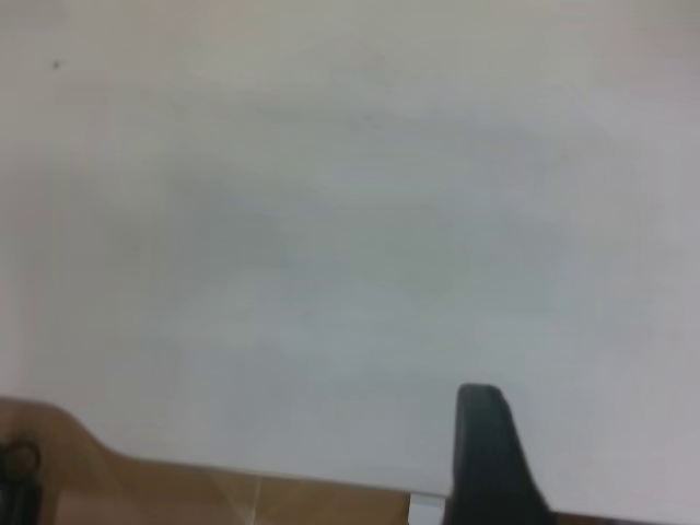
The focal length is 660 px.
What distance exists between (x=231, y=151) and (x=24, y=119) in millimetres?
153

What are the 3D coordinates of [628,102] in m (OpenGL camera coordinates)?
(0.209, 0.122, -0.494)

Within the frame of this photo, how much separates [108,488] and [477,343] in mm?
1171

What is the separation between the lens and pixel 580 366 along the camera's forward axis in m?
0.43

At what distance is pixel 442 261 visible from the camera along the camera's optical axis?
451mm

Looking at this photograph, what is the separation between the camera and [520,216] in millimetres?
463

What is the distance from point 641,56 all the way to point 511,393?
11.10 inches

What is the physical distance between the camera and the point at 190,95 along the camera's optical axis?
19.52 inches

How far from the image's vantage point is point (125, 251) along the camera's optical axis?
45.3 centimetres

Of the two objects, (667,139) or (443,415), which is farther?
(667,139)

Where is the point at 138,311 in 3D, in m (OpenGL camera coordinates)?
(-0.135, -0.028, -0.439)

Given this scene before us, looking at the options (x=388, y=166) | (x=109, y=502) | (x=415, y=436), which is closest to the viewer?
(x=415, y=436)

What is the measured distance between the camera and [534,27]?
517mm

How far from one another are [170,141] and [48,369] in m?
0.18

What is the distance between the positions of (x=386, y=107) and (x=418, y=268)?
0.421ft

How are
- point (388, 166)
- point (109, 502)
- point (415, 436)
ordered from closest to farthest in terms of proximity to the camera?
point (415, 436) < point (388, 166) < point (109, 502)

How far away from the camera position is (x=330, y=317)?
0.44 m

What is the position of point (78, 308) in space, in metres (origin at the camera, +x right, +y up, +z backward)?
(-0.174, -0.027, -0.439)

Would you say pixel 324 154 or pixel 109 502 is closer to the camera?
pixel 324 154

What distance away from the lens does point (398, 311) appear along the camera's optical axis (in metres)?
0.44

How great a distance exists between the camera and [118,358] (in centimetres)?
42.8

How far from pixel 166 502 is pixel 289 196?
3.541 feet
